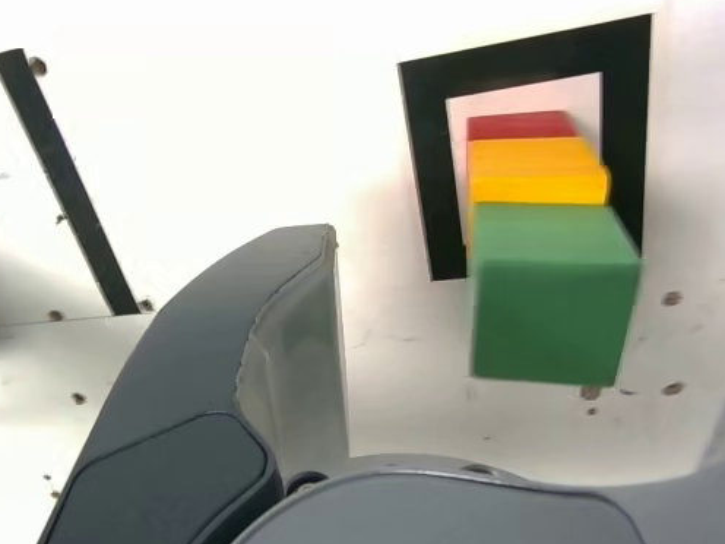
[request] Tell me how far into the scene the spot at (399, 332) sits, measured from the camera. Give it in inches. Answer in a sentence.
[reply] From the viewpoint of this photo, the spot at (399, 332) is 12.2 inches away.
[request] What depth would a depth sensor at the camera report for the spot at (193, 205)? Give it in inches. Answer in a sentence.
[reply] The depth of the spot at (193, 205) is 11.3 inches.
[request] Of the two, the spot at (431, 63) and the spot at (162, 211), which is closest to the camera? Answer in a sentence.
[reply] The nearer to the camera, of the spot at (431, 63) and the spot at (162, 211), is the spot at (431, 63).
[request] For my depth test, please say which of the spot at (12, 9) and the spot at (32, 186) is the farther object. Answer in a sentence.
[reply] Of the spot at (12, 9) and the spot at (32, 186), the more distant from the viewpoint is the spot at (32, 186).
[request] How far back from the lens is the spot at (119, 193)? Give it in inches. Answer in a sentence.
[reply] Seen from the camera, the spot at (119, 193) lies at a depth of 11.4 inches.
